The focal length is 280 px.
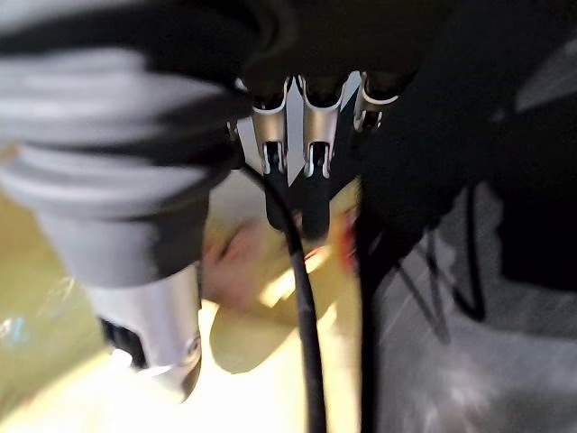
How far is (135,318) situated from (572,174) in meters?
0.20

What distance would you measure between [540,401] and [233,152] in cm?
16.7

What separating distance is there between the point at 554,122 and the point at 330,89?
0.13 meters

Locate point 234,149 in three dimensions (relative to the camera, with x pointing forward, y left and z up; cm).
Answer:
(6.2, 0.9, 1.8)

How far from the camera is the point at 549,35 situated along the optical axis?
15.8 cm

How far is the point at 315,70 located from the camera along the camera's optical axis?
7.8cm

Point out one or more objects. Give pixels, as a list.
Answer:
- yellow bag (271, 362)

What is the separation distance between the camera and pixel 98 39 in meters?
0.04

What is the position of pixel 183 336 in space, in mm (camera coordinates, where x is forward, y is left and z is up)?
(84, 27, -31)

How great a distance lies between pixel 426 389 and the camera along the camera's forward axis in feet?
0.53

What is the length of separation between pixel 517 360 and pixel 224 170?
6.46 inches

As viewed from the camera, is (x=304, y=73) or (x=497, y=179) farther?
(x=497, y=179)

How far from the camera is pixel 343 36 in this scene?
63 mm

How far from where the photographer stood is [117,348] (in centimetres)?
7.9

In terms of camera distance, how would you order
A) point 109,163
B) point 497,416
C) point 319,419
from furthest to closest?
1. point 497,416
2. point 319,419
3. point 109,163

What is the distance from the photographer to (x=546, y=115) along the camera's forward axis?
152mm

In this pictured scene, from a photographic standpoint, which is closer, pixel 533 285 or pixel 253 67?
pixel 253 67

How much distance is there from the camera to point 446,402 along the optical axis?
15.1 cm
